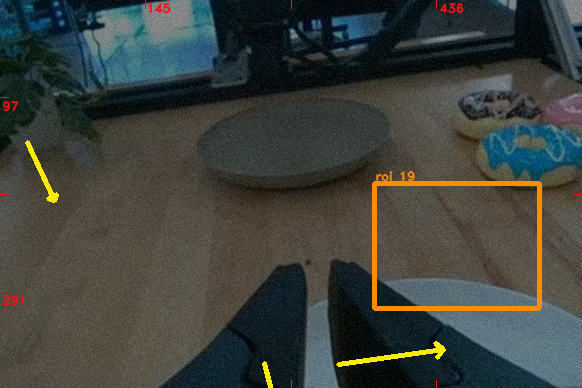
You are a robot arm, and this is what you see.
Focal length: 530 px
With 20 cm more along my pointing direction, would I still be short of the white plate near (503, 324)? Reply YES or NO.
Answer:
NO.
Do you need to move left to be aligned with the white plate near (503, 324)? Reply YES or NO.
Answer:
NO.
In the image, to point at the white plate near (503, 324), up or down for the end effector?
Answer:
down
